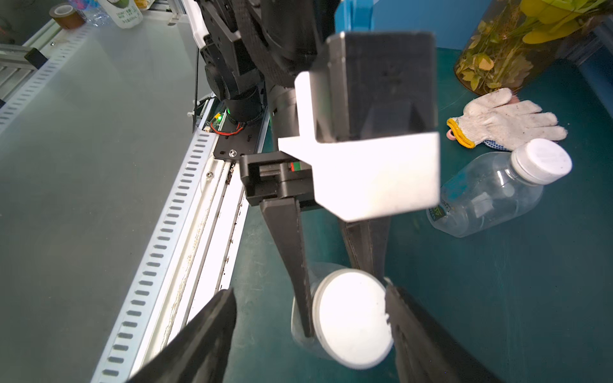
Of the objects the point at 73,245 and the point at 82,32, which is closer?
the point at 73,245

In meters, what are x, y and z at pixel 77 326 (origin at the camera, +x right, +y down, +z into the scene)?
(-0.286, 0.171, 0.267)

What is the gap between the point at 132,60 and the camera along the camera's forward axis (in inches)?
19.05

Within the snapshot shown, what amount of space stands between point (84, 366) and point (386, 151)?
1.312ft

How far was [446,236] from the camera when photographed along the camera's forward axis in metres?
0.333

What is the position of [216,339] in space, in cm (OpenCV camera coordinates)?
(-3.4, 5.6, 8.1)

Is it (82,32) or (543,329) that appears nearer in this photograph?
(543,329)

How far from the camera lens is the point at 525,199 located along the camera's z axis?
219 millimetres

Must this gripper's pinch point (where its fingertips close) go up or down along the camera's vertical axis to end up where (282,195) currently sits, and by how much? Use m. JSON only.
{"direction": "up", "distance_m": 0.042}

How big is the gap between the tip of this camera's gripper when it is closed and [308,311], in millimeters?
36

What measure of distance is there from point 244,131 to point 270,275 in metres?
0.239

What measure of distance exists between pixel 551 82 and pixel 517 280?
48.1 centimetres

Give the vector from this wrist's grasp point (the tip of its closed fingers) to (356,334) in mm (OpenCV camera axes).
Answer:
(23, 18, 7)

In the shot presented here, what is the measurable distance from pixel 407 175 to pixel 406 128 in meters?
0.013

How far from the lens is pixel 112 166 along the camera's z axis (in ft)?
1.202

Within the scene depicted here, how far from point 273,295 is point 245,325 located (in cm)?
4.6

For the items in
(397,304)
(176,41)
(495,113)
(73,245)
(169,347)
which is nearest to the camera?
(169,347)

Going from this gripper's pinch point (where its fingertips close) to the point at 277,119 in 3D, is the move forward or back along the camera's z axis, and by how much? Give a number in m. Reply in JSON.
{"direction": "forward", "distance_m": 0.073}

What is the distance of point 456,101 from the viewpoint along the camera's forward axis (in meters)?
0.462

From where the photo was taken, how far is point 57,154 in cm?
37.2

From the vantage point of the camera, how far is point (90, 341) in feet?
0.857

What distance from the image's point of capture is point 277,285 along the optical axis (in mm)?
296

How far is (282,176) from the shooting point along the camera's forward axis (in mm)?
132

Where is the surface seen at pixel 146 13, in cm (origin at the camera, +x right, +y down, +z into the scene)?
(-42.8, -40.9, 56.7)

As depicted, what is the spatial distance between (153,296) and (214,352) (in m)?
0.278

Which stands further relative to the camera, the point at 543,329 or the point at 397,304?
the point at 543,329

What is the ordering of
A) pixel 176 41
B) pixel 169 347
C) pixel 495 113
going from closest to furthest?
pixel 169 347 → pixel 495 113 → pixel 176 41
